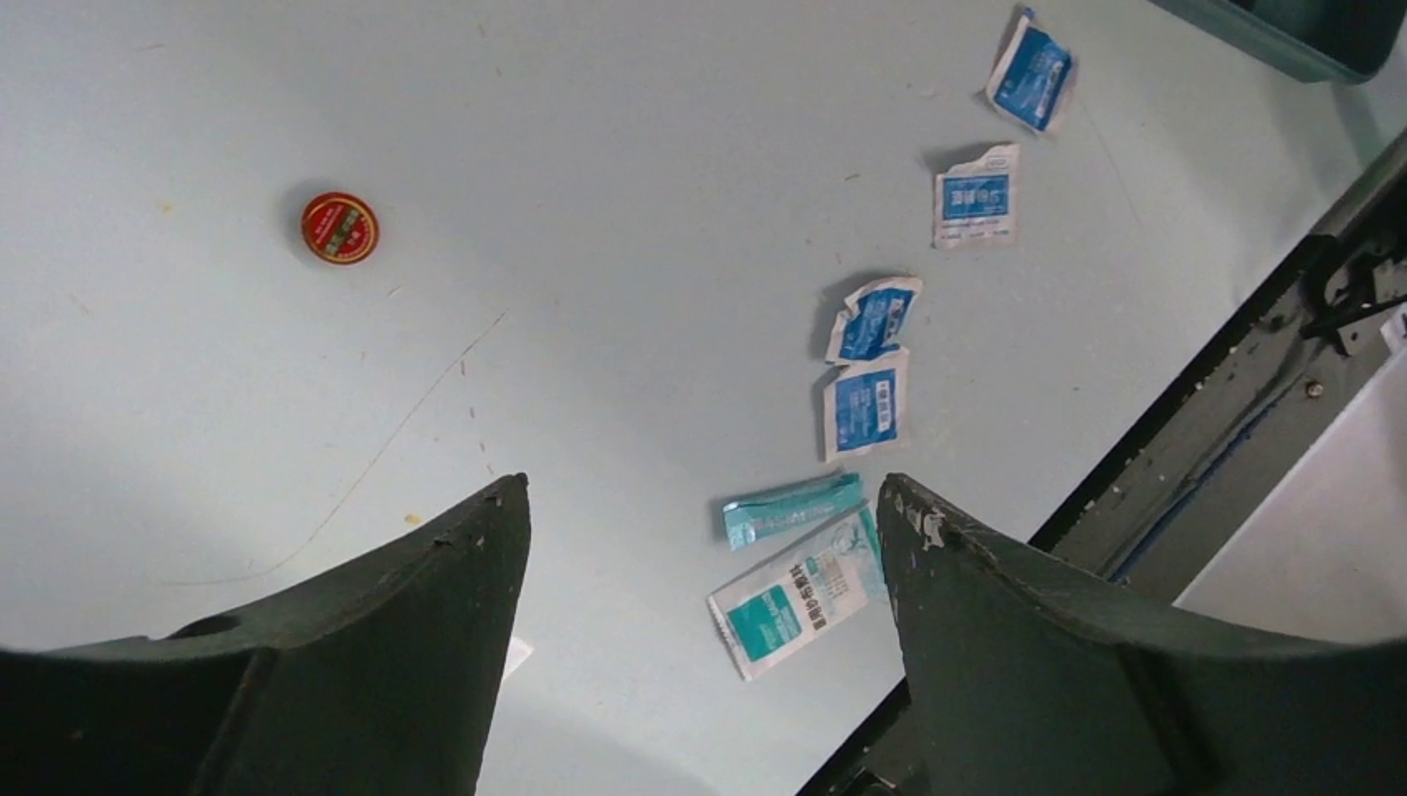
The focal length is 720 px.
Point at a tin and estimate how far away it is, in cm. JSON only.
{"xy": [339, 226], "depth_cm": 25.9}
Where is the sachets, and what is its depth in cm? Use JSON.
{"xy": [868, 407], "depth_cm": 36.2}
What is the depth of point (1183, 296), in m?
0.42
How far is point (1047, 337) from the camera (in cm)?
39.3
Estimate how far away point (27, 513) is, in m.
0.25
